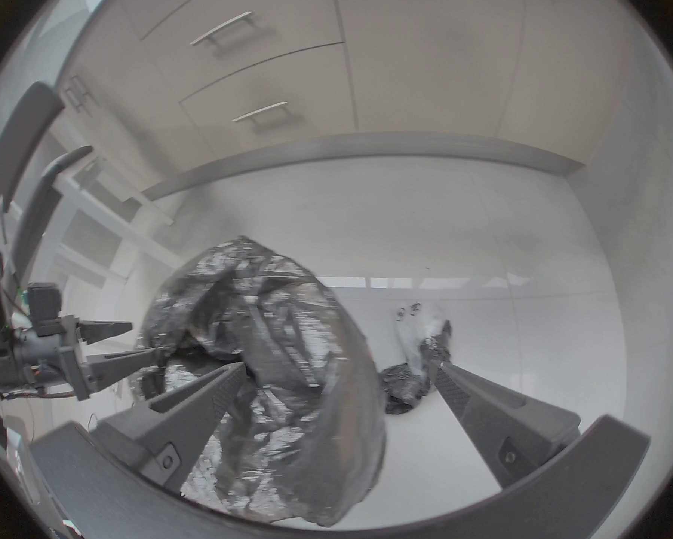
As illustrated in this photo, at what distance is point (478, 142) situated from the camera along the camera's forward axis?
1.439ft

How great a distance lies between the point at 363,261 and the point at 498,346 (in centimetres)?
32.5

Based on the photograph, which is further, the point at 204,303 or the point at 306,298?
the point at 204,303

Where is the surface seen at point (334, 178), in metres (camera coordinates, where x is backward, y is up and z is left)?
(-0.538, 0.267, 0.007)

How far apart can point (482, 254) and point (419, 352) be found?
280 millimetres

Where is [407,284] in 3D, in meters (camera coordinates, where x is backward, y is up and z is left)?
(-0.375, -0.030, -0.143)

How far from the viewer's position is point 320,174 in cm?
55.7

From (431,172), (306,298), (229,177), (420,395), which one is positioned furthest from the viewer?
(229,177)

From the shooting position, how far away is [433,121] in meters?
0.381

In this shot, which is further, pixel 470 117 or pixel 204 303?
pixel 470 117

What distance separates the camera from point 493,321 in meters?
0.311

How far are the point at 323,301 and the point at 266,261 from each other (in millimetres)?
57

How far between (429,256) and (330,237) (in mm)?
229

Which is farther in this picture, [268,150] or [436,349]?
[268,150]

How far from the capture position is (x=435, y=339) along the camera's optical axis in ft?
0.827

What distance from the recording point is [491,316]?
0.316m

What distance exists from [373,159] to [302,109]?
0.261 meters

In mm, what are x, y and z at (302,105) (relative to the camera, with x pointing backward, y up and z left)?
(-381, 399, 83)

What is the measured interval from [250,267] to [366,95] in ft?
1.531

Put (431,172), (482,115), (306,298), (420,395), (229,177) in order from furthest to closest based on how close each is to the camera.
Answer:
(229,177), (431,172), (482,115), (420,395), (306,298)

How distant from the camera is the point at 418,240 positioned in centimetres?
41.1

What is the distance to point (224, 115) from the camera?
387mm

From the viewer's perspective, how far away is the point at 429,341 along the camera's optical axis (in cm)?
25.3
